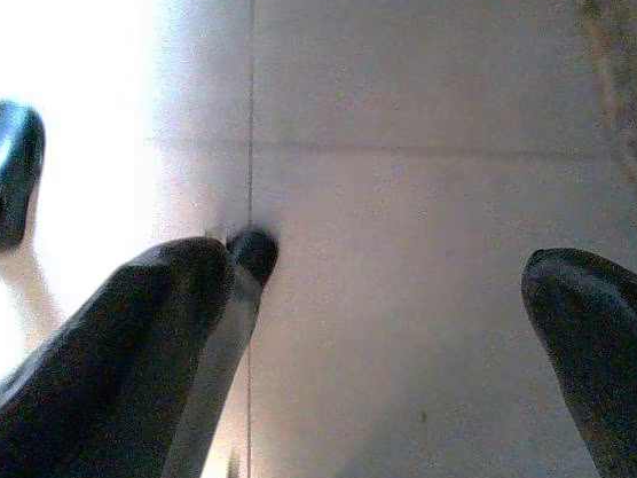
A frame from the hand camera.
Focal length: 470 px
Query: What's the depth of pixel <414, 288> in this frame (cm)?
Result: 63.0 centimeters
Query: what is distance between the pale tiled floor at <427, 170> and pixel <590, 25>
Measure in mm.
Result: 301 millimeters
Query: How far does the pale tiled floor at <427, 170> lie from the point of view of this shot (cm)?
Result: 61.7 centimeters
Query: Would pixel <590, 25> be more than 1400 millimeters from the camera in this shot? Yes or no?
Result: no
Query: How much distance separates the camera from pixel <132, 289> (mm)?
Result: 73 millimeters
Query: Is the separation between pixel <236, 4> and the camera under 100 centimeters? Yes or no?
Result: yes
